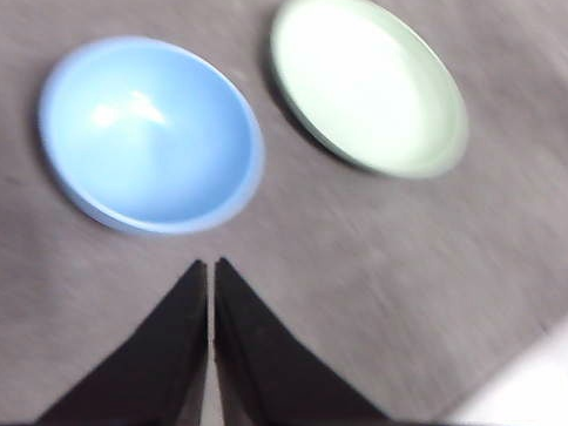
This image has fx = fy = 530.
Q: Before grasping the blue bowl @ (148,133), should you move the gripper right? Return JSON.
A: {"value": false}
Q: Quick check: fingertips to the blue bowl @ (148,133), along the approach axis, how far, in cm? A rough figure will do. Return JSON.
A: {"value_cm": 25}
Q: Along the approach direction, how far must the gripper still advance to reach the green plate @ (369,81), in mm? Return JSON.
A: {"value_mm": 395}
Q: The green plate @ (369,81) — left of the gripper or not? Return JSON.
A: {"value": false}
